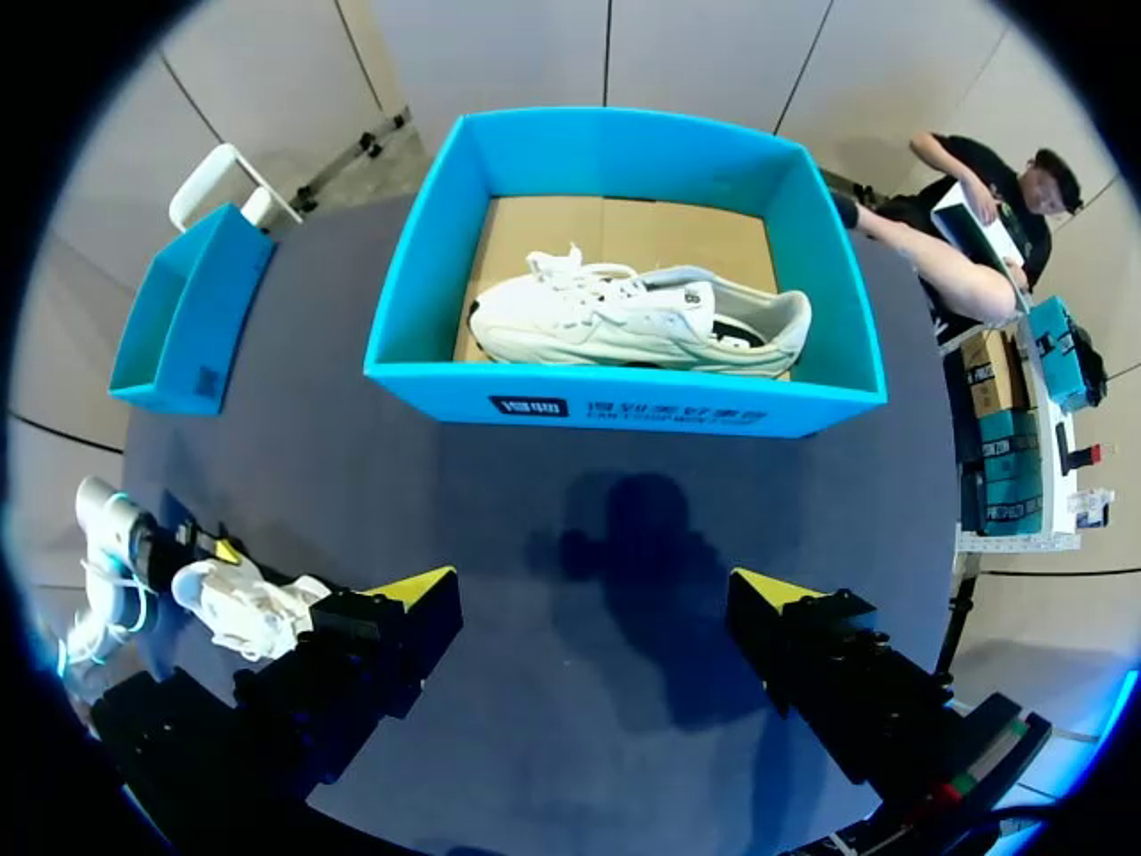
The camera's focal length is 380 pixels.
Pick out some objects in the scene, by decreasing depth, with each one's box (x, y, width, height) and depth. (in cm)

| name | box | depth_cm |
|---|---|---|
| brown cardboard box | [453, 196, 324, 166] | 38.7 |
| white sneaker | [469, 246, 342, 130] | 27.9 |
| teal box | [364, 107, 524, 330] | 27.6 |

